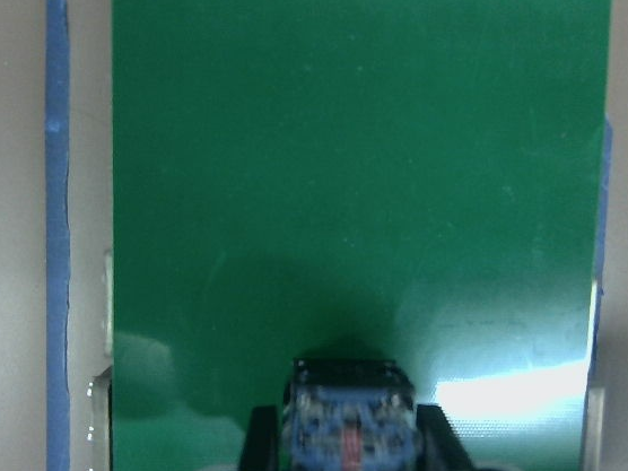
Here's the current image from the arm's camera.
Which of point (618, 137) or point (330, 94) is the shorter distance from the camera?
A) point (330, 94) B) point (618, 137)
A)
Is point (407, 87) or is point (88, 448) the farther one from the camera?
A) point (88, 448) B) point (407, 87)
A)
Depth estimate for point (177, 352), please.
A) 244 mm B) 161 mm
B)
